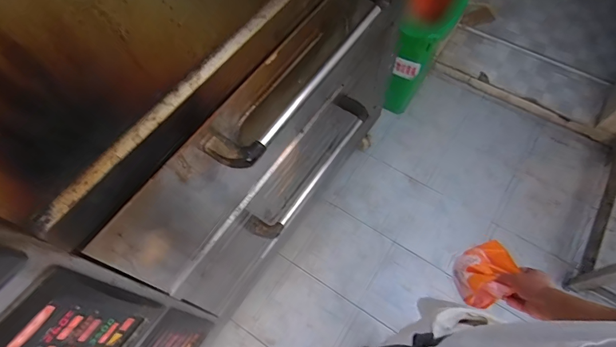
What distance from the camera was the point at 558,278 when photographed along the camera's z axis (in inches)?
59.79

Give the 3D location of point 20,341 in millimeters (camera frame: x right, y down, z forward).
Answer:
(-356, 208, 461)

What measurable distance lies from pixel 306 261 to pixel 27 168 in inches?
46.46

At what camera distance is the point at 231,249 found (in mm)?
1379

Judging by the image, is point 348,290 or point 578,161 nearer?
point 348,290

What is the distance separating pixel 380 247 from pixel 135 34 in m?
1.299

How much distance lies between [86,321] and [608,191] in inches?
69.23

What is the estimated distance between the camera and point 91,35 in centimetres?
33.9

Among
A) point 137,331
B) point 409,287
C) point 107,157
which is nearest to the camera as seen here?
point 107,157

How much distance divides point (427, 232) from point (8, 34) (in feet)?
5.047

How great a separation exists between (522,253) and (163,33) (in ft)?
5.405

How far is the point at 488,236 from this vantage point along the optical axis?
1589 mm

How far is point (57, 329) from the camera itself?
51.1cm

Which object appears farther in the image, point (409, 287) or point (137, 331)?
point (409, 287)

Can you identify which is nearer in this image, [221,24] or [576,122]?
[221,24]

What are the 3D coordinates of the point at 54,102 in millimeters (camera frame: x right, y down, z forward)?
(-233, -66, 342)

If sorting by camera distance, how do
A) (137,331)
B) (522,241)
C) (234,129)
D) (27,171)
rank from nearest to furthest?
(27,171) < (234,129) < (137,331) < (522,241)

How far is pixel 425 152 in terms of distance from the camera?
66.36 inches

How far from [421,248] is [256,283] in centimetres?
69.1

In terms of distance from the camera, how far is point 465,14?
1.899m

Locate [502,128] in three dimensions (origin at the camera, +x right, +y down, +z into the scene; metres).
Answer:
(0.892, -0.206, 1.700)

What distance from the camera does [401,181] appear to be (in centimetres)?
164.9

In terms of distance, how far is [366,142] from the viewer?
5.379ft
